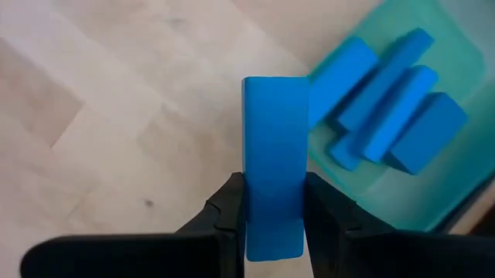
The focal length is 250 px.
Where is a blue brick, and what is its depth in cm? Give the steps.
Position in the image: (274, 95)
Edges: (275, 77), (275, 259)
Size in pixels = 259 - 77 = 182 px
Actual size ≈ 6.8 cm
Depth = focal length · actual size / size in pixels = 250 · 6.8 / 182 = 9.3 cm
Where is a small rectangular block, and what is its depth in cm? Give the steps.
Position in the image: (437, 122)
Edges: (397, 168), (453, 100)
Size in pixels = √((453 - 397)² + (168 - 100)²) = 88 px
Actual size ≈ 6.5 cm
Depth = focal length · actual size / size in pixels = 250 · 6.5 / 88 = 18.5 cm
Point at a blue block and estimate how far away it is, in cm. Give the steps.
Position in the image: (406, 51)
Edges: (342, 127), (424, 30)
Size in pixels = √((424 - 342)² + (127 - 30)²) = 127 px
Actual size ≈ 9.2 cm
Depth = focal length · actual size / size in pixels = 250 · 9.2 / 127 = 18.1 cm
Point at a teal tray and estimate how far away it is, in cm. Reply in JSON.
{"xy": [411, 200], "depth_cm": 22.6}
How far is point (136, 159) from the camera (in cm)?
21.1
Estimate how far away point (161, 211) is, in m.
0.216
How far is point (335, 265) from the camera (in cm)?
6.6
